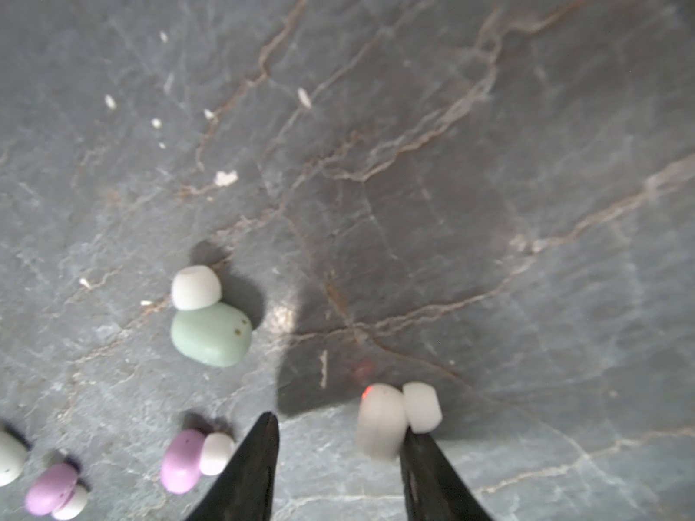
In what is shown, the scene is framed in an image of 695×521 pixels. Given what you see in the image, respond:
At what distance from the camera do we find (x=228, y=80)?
6.5 centimetres

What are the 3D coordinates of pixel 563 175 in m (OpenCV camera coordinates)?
(0.046, -0.017, 0.064)

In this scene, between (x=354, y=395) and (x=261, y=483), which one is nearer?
(x=261, y=483)

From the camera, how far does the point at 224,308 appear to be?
80 mm

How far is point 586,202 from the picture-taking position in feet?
0.215

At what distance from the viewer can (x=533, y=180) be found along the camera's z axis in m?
0.065

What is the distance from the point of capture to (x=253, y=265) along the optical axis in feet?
0.266

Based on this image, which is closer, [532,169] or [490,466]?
[532,169]

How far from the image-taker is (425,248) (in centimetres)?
7.4

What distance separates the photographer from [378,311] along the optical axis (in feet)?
0.268

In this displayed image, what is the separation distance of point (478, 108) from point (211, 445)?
0.125 meters

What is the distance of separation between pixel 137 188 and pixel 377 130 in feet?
0.211

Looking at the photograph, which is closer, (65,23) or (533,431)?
(65,23)

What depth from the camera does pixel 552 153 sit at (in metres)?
0.063

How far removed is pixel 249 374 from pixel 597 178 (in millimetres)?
106

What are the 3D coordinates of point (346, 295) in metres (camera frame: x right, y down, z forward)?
(0.000, 0.009, 0.081)

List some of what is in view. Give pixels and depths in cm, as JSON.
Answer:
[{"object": "white earbud", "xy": [379, 424], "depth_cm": 8.6}]
